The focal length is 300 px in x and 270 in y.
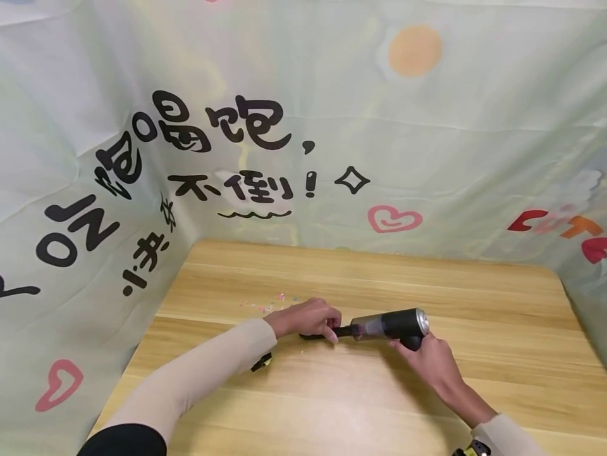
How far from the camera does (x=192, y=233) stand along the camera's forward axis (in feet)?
2.831

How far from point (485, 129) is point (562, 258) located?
509 millimetres

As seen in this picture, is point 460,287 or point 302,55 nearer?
point 302,55

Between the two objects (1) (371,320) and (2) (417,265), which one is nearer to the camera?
(1) (371,320)

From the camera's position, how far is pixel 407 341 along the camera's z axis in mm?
549

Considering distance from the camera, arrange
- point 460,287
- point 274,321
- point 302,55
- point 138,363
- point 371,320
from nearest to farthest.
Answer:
1. point 302,55
2. point 274,321
3. point 371,320
4. point 138,363
5. point 460,287

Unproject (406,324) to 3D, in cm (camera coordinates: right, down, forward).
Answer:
(18.8, 19.5, 53.4)

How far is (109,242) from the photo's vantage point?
494mm

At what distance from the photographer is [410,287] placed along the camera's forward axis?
2.492 ft

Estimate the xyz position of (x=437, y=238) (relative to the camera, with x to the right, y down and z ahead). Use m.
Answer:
(0.336, 0.029, 0.733)

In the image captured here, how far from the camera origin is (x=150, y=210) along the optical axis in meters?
0.598

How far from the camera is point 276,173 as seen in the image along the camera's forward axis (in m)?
0.613

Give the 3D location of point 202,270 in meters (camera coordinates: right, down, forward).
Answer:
(-0.278, 0.130, 0.827)

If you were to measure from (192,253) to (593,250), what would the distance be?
39.00 inches

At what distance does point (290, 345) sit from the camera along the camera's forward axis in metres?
0.662

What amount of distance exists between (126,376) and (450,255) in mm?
826

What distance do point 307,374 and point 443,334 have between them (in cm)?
32.6

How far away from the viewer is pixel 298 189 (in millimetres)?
647

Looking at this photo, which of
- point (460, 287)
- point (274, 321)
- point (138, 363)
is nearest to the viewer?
point (274, 321)

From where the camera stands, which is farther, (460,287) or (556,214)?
(460,287)

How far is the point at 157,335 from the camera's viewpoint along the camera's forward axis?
0.707m

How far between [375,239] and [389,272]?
0.357 ft

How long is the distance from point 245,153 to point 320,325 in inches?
16.16
